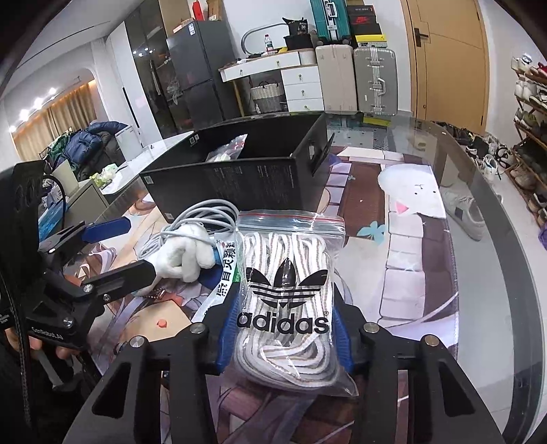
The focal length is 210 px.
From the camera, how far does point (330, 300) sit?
97 mm

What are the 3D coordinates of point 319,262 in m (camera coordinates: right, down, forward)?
(0.026, 0.023, 0.115)

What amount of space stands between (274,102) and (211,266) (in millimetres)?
2119

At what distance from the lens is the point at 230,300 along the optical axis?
9.4cm

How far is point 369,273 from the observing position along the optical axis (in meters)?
0.139

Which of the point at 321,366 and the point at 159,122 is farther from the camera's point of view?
the point at 159,122

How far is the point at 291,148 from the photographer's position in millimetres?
244

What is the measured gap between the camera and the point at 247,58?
162.3 centimetres

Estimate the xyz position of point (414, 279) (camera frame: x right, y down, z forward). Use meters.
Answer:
(0.103, 0.041, 0.125)

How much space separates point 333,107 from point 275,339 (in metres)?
1.967

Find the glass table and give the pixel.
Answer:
(497,273)

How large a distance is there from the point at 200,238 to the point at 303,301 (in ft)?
0.309

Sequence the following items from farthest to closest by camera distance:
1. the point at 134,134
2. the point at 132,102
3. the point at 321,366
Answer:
the point at 132,102 → the point at 134,134 → the point at 321,366

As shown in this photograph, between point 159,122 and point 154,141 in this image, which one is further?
point 154,141

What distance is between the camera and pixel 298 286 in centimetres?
10.6

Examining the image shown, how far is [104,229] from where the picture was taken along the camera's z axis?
16.9 cm

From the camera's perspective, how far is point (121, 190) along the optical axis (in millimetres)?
739

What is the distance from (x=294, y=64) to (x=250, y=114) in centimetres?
92.4
